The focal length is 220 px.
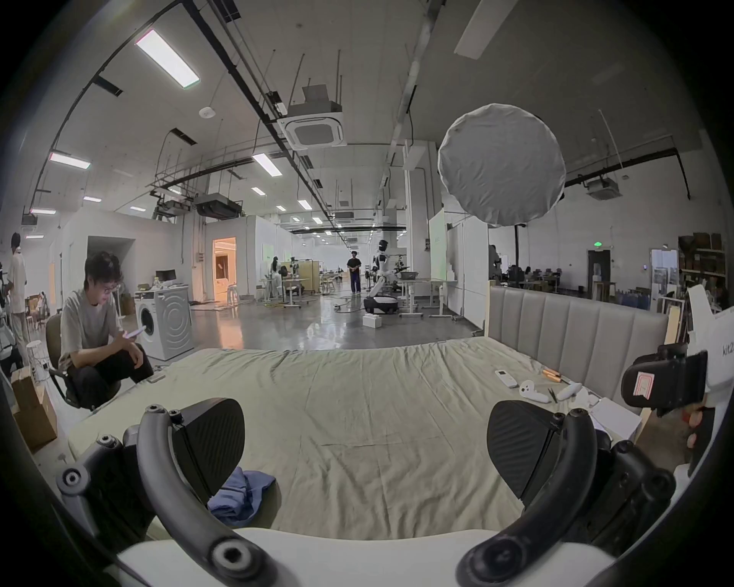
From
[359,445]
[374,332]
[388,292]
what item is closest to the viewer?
[359,445]

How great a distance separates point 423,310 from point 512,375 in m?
3.784

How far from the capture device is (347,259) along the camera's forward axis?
6.988 metres

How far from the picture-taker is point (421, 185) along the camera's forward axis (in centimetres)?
571.1

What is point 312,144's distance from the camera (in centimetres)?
315.0

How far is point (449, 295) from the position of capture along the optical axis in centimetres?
440.9

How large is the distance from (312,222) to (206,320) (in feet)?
15.745

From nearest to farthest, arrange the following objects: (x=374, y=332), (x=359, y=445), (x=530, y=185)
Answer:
(x=359, y=445), (x=530, y=185), (x=374, y=332)

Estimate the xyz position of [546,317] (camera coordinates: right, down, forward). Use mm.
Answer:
(840, 105, 795)

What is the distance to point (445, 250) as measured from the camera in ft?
13.233

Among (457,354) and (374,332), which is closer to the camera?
(457,354)

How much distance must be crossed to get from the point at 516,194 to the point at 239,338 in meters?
3.776

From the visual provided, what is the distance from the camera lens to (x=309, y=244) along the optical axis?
7.155 metres

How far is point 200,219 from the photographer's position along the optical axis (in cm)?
560.0

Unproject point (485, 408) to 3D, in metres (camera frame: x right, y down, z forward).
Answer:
(0.401, 0.387, 0.606)

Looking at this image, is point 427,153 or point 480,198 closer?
point 480,198

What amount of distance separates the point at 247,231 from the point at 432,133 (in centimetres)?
621.7

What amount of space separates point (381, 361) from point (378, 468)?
66.6 centimetres

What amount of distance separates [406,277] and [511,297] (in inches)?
135.49

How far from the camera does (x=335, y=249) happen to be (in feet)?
23.131

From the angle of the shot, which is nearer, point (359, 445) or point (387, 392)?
point (359, 445)

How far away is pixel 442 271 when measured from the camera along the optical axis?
4133 mm

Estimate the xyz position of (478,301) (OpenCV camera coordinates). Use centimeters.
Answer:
(171.0, 11.1, 309.6)
